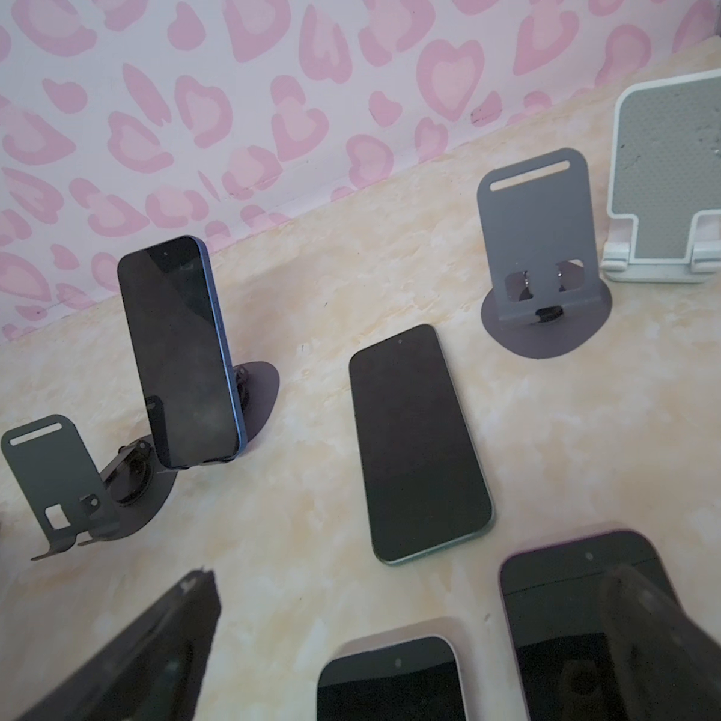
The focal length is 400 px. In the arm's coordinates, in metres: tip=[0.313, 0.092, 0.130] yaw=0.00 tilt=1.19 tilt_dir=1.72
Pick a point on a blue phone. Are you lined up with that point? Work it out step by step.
Blue phone: at (179, 356)
Going straight down, the gripper lands at: (497, 655)
Offset right in the image: about -0.184 m
Offset up in the image: about 0.162 m
Image right, in the arm's axes = (cos(yaw), sin(yaw)) = (cos(0.00), sin(0.00)) = (1.000, 0.000)
Image up, in the arm's axes = (-sin(yaw), cos(yaw)) = (0.000, 1.000)
Move = offset right * image right + offset up * image up = -0.184 * (1.000, 0.000) + 0.162 * (0.000, 1.000) = (-0.184, 0.162) m
Goal = tip + move = (0.313, 0.092) + (-0.184, 0.162) = (0.129, 0.254) m
Distance to move = sqrt((-0.184)^2 + 0.162^2) = 0.245 m
Lined up (within 0.02 m)? 0.245 >= 0.02, so no
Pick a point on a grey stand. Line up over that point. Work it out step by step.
Grey stand: at (535, 250)
Going straight down, the gripper lands at: (497, 655)
Offset right in the image: about 0.059 m
Offset up in the image: about 0.170 m
Image right, in the arm's axes = (cos(yaw), sin(yaw)) = (cos(0.00), sin(0.00)) = (1.000, 0.000)
Image up, in the arm's axes = (-sin(yaw), cos(yaw)) = (0.000, 1.000)
Move = offset right * image right + offset up * image up = 0.059 * (1.000, 0.000) + 0.170 * (0.000, 1.000) = (0.059, 0.170) m
Goal = tip + move = (0.313, 0.092) + (0.059, 0.170) = (0.372, 0.262) m
Distance to move = sqrt(0.059^2 + 0.170^2) = 0.180 m
Lined up to begin with (within 0.02 m)? 0.180 >= 0.02, so no
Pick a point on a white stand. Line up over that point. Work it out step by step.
White stand: at (682, 169)
Going straight down, the gripper lands at: (497, 655)
Offset right in the image: about 0.149 m
Offset up in the image: about 0.206 m
Image right, in the arm's axes = (cos(yaw), sin(yaw)) = (cos(0.00), sin(0.00)) = (1.000, 0.000)
Image up, in the arm's axes = (-sin(yaw), cos(yaw)) = (0.000, 1.000)
Move = offset right * image right + offset up * image up = 0.149 * (1.000, 0.000) + 0.206 * (0.000, 1.000) = (0.149, 0.206) m
Goal = tip + move = (0.313, 0.092) + (0.149, 0.206) = (0.462, 0.298) m
Distance to move = sqrt(0.149^2 + 0.206^2) = 0.254 m
Lined up to begin with (within 0.02 m)? 0.254 >= 0.02, so no
